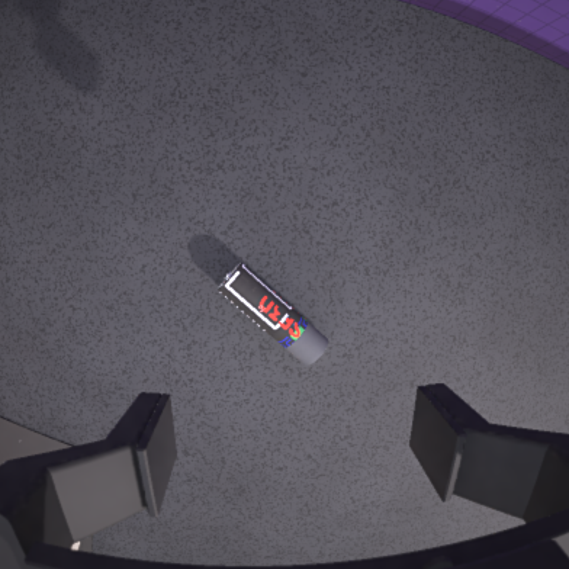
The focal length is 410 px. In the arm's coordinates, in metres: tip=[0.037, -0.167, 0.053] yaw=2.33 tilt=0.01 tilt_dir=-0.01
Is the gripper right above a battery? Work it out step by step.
Battery: pixel (273, 314)
Where the gripper would land: (279, 318)
Error right in the image ≈ -0.004 m
Error up in the image ≈ 0.003 m
Image right, in the arm's axes = (cos(yaw), sin(yaw)) = (cos(2.33), sin(2.33)) = (-0.688, 0.725)
Image up, in the arm's axes = (-sin(yaw), cos(yaw)) = (-0.725, -0.688)
Move = error right × image right + error up × image up = -0.004 × (-0.688, 0.725) + 0.003 × (-0.725, -0.688) = (0.001, -0.005) m
New position = tip + move = (0.037, -0.167) + (0.001, -0.005) = (0.038, -0.172) m
Distance to move = √(0.001² + (-0.005)²) = 0.005 m
Lined up (within 0.02 m)? 0.005 < 0.02, so yes
